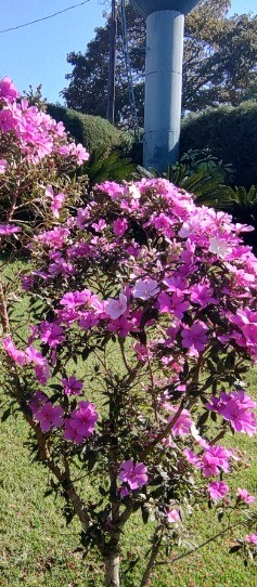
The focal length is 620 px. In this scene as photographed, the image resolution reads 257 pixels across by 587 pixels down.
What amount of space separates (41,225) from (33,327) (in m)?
0.43

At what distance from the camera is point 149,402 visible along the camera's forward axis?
79.5 inches

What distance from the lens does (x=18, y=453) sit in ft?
13.3

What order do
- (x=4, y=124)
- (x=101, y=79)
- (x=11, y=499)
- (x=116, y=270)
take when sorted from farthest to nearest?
(x=101, y=79) → (x=11, y=499) → (x=4, y=124) → (x=116, y=270)

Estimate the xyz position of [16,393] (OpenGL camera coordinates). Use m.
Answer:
(-0.38, -0.34, -2.04)

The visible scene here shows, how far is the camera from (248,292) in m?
1.68

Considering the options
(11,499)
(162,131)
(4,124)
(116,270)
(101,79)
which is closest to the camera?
(116,270)

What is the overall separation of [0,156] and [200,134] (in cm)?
1087

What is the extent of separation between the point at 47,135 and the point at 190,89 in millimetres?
27458

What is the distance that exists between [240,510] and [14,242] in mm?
1349

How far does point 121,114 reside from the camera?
27.2 meters

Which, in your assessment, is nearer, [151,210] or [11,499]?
[151,210]

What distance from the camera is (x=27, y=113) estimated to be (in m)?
2.28

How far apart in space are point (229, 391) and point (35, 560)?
162 centimetres

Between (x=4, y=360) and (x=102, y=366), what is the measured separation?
0.34 m

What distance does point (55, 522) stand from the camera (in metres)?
3.32

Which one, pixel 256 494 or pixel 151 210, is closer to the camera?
pixel 151 210

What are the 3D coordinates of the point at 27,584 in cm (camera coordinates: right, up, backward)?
(-47, -138, -278)

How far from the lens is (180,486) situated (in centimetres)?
176

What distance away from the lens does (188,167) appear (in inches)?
461

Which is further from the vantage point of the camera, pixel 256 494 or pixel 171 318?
pixel 256 494

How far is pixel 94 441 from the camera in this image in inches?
70.7

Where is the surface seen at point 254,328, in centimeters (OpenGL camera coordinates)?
(32, -9, -163)
